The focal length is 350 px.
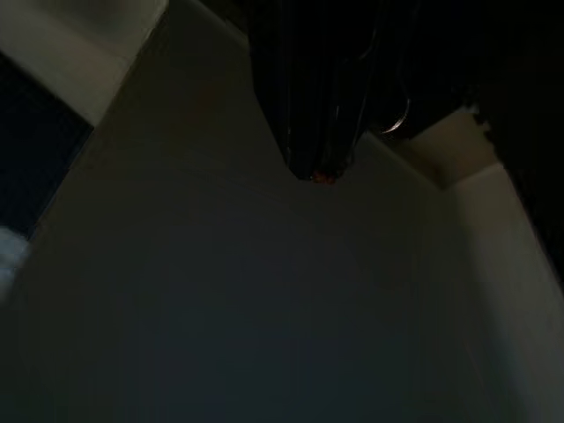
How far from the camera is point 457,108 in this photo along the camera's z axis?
91.9cm

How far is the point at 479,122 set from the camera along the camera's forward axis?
0.88 meters

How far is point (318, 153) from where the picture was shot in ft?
0.29

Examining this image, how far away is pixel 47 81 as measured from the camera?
90.4cm

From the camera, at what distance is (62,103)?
94.9cm

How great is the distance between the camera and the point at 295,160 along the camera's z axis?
9.3 centimetres
